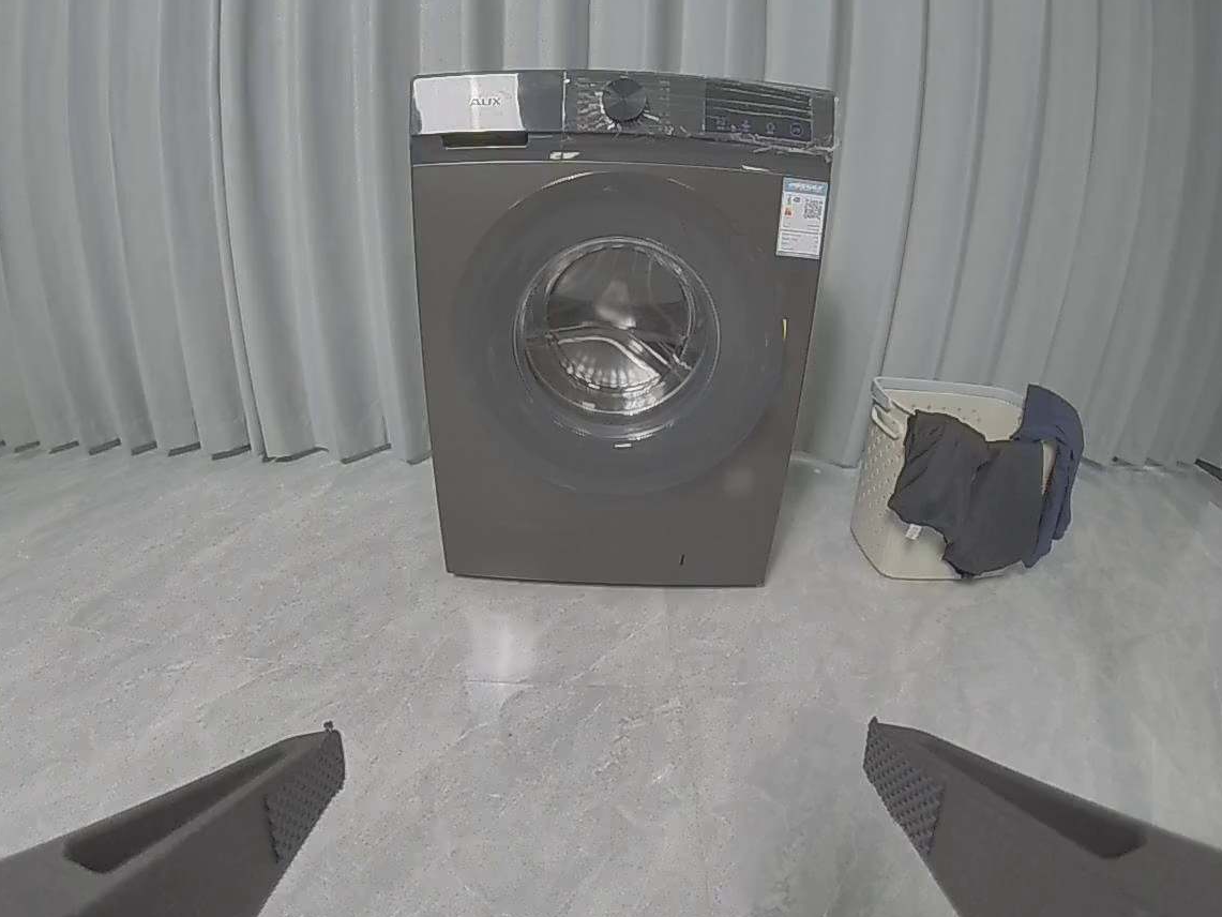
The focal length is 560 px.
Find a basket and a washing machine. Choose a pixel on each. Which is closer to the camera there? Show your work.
Basket: pixel (904, 553), depth ≈ 100.9 cm
Washing machine: pixel (618, 232), depth ≈ 74.8 cm
Comparison: 74.8 < 100.9
Closer: washing machine
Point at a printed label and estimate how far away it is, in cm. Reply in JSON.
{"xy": [803, 198], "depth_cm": 71.2}
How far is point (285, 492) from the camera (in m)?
1.31
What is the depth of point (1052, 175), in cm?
115.2
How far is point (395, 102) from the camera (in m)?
1.09
